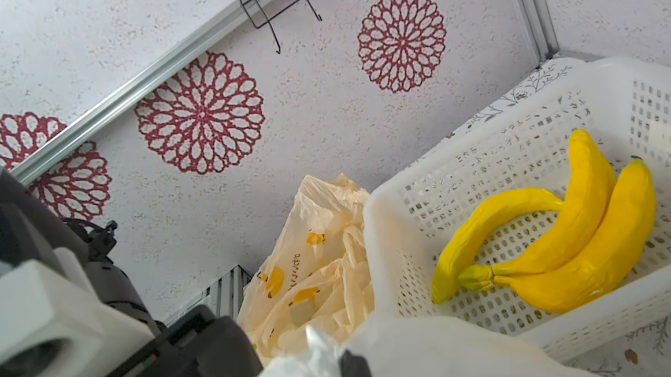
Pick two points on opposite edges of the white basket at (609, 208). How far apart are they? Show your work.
True size ≈ 26.3 cm
Endpoints: (553, 82), (659, 318)
Apparent size = √((659 - 553)² + (318 - 82)²) = 259 px
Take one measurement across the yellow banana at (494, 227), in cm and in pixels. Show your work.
True size ≈ 16.7 cm
Endpoints: (433, 277), (541, 189)
Apparent size = √((541 - 433)² + (277 - 189)²) = 139 px
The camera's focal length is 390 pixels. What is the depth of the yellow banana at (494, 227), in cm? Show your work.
Depth = focal length · true size / apparent size = 390 · 16.7 / 139 = 46.9 cm
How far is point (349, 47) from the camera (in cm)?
68.9
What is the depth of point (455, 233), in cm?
53.2
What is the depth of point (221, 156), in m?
0.705
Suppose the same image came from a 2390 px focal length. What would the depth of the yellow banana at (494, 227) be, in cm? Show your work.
Depth = focal length · true size / apparent size = 2390 · 16.7 / 139 = 287.1 cm
